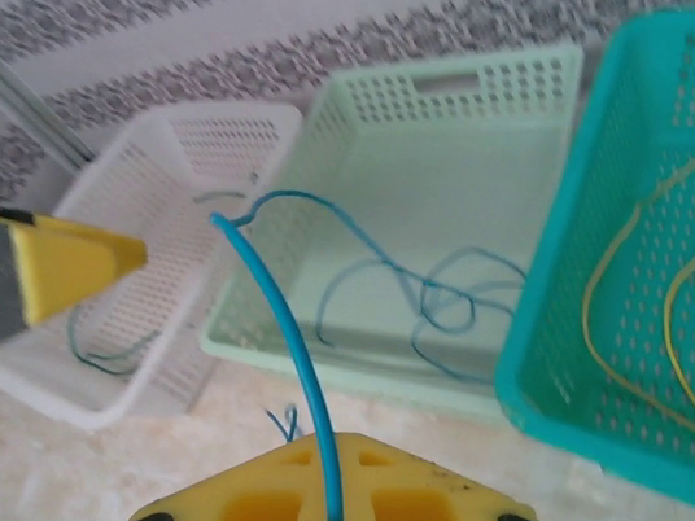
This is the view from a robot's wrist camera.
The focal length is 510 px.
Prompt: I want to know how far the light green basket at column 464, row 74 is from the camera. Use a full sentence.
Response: From the viewpoint of this photo, the light green basket at column 464, row 74 is 0.500 m away.

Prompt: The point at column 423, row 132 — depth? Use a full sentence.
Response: The camera is separated from the point at column 423, row 132 by 0.567 m.

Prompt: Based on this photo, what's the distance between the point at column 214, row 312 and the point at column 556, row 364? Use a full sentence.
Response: The point at column 556, row 364 lies at a distance from the point at column 214, row 312 of about 0.261 m.

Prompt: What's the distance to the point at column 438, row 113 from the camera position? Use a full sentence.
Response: The distance between the lens and the point at column 438, row 113 is 0.545 m.

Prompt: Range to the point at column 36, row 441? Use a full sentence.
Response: The point at column 36, row 441 appears at a camera distance of 0.521 m.

